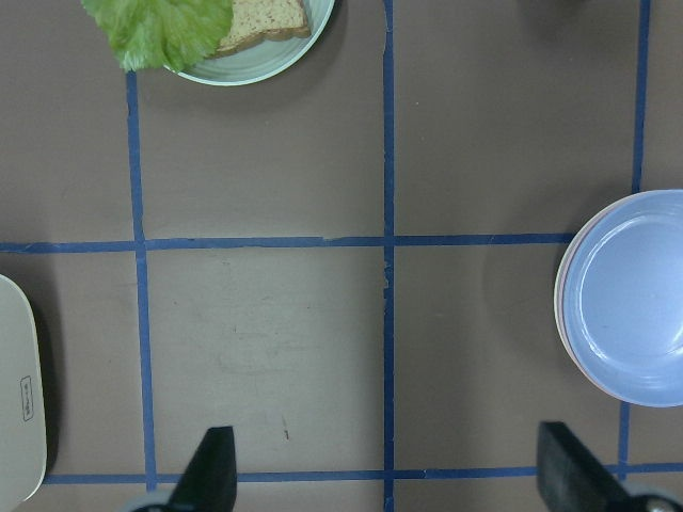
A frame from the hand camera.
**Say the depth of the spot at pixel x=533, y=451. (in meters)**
0.508

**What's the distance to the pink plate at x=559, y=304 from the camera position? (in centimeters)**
46.6

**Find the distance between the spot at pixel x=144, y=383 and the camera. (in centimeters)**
49.5

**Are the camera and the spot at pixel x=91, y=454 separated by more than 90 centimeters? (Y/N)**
N.

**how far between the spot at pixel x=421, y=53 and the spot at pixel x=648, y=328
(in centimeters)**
34.7

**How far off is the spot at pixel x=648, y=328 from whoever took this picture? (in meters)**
0.487

